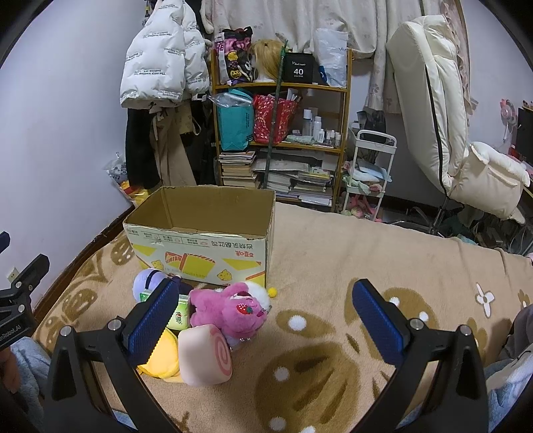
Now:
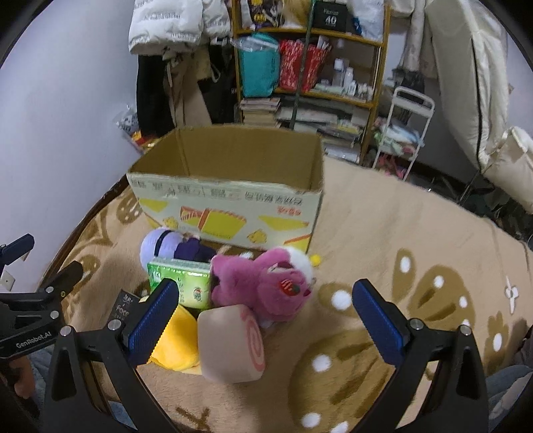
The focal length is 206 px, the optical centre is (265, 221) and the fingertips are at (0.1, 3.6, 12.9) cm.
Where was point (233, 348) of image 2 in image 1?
[204, 355]
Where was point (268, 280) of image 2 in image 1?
[230, 305]
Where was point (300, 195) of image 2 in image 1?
[250, 241]
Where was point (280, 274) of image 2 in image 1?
[238, 300]
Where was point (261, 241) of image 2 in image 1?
[228, 279]
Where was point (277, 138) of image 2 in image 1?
[241, 196]
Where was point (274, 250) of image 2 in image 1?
[236, 284]
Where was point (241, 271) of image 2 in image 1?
[210, 299]
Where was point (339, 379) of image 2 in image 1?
[300, 388]
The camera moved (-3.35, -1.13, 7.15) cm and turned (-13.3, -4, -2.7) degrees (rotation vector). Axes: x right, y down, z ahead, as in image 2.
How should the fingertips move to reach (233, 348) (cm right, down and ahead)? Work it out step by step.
Same point in image 1: (204, 355)
Lens distortion: too large to triangulate
Estimated depth ≈ 15.7 cm
Right of the camera ≈ -2.8 cm
Down from the camera ≈ 11.4 cm
Offset = (right, down, depth) - fingertips = (-2.8, 11.4, 15.7) - (0.1, 3.6, 12.9) = (-2.9, 7.8, 2.8) cm
Is that point where the fingertips would close? no
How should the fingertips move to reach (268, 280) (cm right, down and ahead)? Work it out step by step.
Same point in image 1: (230, 305)
Lens distortion: too large to triangulate
Estimated depth ≈ 19.0 cm
Right of the camera ≈ 0.3 cm
Down from the camera ≈ 5.7 cm
Offset = (right, down, depth) - fingertips = (0.3, 5.7, 19.0) - (0.1, 3.6, 12.9) = (0.2, 2.1, 6.1) cm
Is that point where the fingertips would close? no
